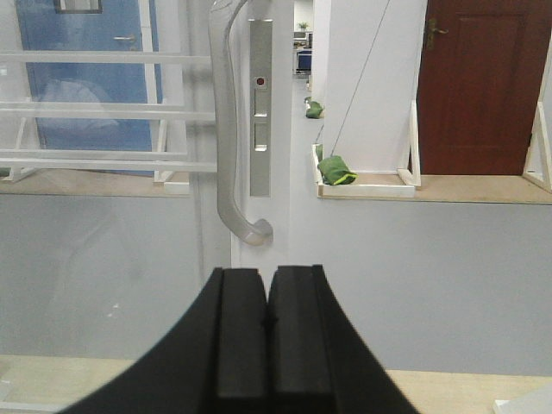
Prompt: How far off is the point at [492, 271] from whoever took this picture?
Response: 196.5 centimetres

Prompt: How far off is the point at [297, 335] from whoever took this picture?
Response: 8.6 centimetres

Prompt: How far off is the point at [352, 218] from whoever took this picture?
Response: 251.4 centimetres

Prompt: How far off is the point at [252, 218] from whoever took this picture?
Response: 56.0 centimetres

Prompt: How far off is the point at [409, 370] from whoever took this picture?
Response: 133.5 centimetres

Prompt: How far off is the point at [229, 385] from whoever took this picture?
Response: 7.6 centimetres

